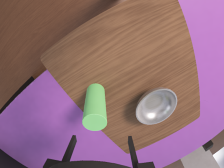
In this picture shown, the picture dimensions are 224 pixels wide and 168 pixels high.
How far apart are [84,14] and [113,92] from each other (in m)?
0.672

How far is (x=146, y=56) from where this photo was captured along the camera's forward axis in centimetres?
21.6

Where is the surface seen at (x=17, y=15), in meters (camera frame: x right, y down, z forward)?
(-0.701, -0.502, 0.609)

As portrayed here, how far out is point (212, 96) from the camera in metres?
0.294

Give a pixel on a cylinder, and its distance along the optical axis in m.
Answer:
[94, 108], 0.167 m

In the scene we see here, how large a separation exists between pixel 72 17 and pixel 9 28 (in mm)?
539

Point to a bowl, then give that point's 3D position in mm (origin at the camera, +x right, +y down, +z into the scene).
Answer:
[156,105], at (103, 51, 271)

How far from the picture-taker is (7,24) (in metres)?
0.621

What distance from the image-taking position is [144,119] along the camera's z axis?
26.5cm

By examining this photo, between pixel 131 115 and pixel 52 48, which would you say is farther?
pixel 131 115

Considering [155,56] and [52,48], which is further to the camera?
[155,56]

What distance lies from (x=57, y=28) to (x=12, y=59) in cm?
48.3

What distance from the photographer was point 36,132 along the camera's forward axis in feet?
0.957

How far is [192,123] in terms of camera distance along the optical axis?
1.121ft

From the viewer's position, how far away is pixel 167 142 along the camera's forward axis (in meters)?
0.372

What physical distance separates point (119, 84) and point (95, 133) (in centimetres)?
15.7

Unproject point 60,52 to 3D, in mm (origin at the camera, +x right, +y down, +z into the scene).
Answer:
(-91, -55, 198)

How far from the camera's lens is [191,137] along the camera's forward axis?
1.279ft

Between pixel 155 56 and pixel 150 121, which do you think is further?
pixel 150 121
